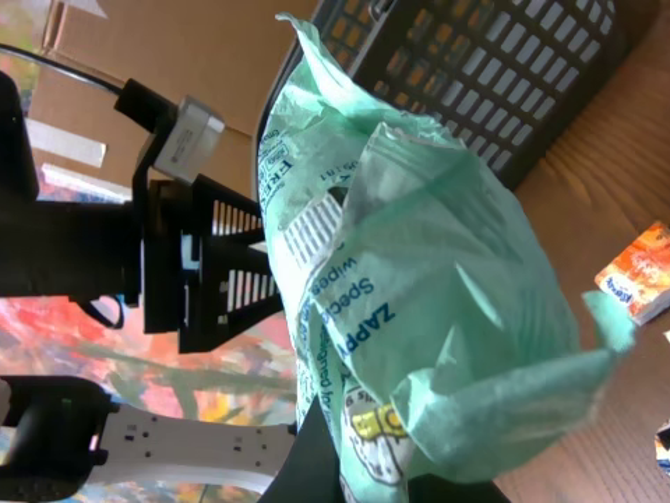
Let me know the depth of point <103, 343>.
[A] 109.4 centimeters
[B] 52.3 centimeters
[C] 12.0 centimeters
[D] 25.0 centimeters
A
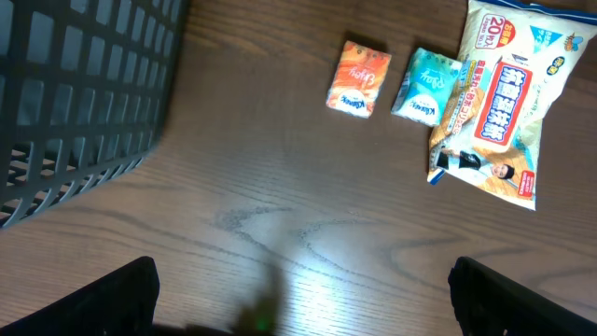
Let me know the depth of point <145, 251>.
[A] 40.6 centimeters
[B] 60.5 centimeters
A
